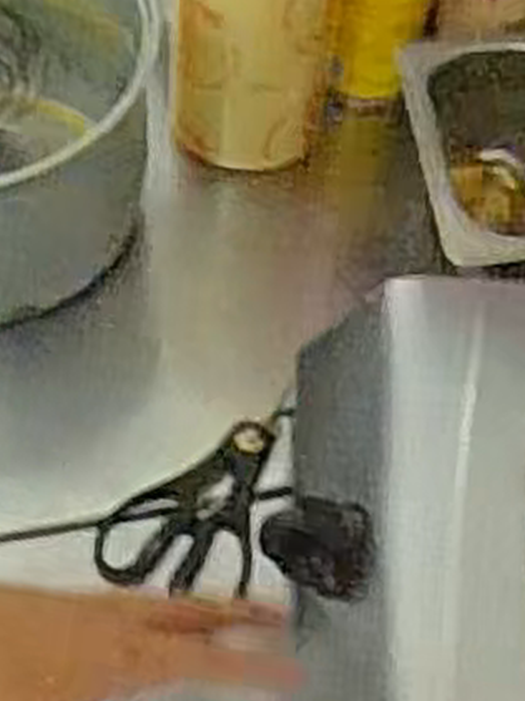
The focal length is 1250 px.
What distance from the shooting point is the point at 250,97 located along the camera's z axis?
788mm

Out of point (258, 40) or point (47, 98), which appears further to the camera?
point (47, 98)

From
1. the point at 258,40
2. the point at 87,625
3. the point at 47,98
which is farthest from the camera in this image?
the point at 47,98

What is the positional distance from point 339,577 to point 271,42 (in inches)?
12.92

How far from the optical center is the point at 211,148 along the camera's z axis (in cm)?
82.5

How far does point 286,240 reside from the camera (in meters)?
0.842

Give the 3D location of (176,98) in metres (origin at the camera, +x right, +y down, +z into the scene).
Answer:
(-0.056, -0.165, 0.808)

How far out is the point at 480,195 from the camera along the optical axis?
33.15 inches

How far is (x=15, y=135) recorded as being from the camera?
84.3 centimetres

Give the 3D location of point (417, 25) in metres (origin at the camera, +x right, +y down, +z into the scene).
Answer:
(0.100, -0.210, 0.813)

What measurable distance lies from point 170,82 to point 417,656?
1.336 feet

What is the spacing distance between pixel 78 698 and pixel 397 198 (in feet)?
1.489

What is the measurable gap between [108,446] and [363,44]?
319 mm

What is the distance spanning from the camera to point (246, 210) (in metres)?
0.840

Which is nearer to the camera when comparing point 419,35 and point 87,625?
point 87,625

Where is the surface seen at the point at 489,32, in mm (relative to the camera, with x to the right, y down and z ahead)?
(139, -196, 778)

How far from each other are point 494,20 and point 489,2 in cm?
1.2

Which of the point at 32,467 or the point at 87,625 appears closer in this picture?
the point at 87,625

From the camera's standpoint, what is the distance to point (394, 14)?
2.655 feet

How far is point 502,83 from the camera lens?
0.796 m

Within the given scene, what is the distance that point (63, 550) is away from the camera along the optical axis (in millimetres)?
680

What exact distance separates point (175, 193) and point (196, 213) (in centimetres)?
2.0

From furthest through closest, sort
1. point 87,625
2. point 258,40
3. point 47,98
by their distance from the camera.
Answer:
point 47,98 > point 258,40 > point 87,625
